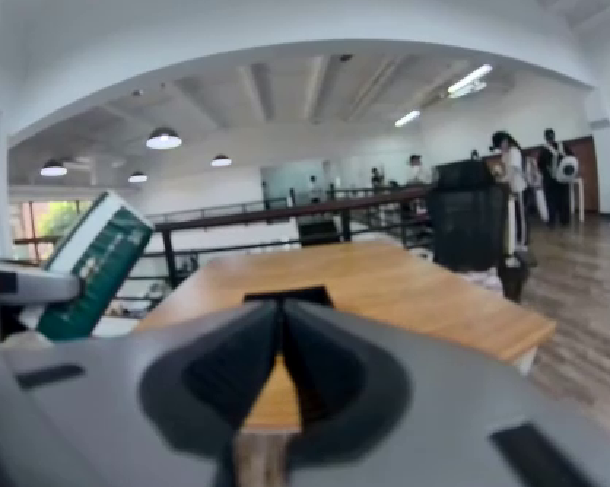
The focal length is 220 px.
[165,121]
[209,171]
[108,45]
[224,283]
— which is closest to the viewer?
[224,283]

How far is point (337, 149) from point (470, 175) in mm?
5317

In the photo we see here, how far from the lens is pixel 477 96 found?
368.2cm

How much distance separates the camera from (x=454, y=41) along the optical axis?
1167mm

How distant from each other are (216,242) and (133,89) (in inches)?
189.41

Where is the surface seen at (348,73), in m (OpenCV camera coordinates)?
(1.015, -3.547, 3.780)

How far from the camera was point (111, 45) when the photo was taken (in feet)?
3.070

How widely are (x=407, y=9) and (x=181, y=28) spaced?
187.2 centimetres

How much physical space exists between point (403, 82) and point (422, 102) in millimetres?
959

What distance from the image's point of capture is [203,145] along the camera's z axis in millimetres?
5533

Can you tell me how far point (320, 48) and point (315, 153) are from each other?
4804 mm

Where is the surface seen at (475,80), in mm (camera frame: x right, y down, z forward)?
(3306, -2792, 2859)

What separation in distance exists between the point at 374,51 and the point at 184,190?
6.036 m

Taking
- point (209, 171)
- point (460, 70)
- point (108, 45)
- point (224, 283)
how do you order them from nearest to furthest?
point (224, 283) < point (108, 45) < point (460, 70) < point (209, 171)

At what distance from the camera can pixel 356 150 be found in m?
5.970

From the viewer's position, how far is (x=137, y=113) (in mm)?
3537

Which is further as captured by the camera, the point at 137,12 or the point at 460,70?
the point at 460,70

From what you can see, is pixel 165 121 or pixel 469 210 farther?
pixel 165 121

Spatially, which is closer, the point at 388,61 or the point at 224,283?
the point at 224,283

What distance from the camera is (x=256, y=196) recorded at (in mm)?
5952

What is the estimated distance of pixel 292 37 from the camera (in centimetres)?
109.3

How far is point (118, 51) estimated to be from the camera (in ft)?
3.161

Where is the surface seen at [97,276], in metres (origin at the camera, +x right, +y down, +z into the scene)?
(-0.207, 0.045, 0.171)
